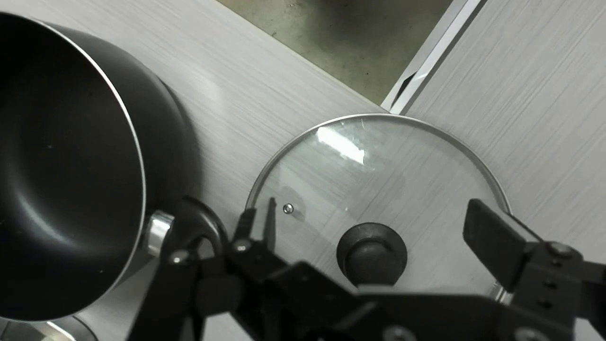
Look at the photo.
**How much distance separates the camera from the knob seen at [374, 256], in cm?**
27.4 cm.

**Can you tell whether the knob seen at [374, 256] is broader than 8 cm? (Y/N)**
N.

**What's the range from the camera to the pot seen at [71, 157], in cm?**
36.4 cm.

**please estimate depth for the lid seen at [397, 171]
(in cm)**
31.3 cm.

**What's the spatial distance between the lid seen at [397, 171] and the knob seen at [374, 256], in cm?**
8.3 cm.

